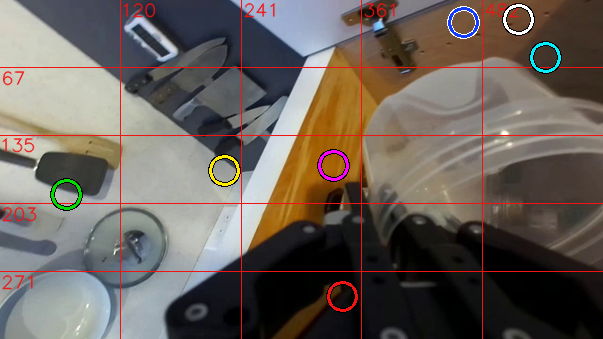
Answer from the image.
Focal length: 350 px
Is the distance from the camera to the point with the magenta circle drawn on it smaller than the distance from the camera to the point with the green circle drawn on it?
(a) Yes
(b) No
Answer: a
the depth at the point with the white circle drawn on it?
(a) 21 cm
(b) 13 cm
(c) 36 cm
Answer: c
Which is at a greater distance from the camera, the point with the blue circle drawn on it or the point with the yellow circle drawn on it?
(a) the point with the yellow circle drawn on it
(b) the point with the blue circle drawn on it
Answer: a
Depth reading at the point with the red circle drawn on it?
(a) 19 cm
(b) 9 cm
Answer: b
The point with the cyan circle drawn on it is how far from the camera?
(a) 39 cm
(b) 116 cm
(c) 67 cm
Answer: a
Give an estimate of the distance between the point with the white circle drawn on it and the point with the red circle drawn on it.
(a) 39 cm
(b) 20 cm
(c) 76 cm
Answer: a
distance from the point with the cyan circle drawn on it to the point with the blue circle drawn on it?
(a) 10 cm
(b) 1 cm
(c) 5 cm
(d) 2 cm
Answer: a
